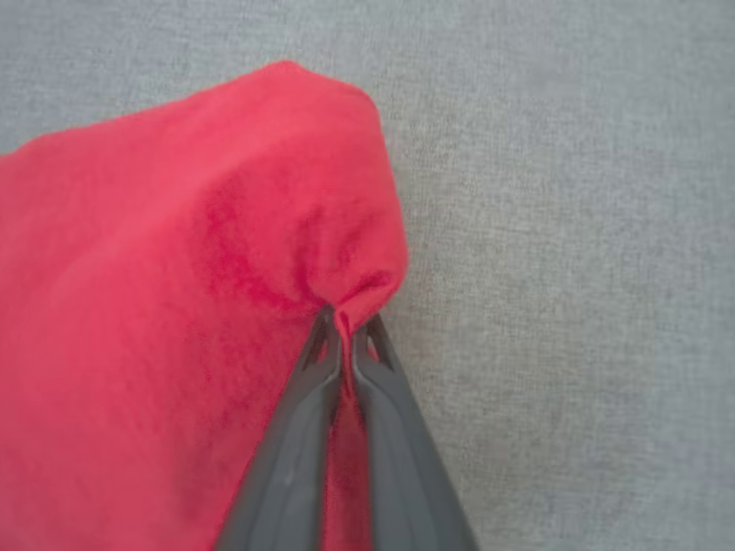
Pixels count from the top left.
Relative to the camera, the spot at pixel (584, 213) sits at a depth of 14.4 cm.
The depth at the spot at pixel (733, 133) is 15.4 cm.
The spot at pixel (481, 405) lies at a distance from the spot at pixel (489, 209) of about 7.3 cm.
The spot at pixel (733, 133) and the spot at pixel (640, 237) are 6.6 cm apart.
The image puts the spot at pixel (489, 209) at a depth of 14.5 cm.
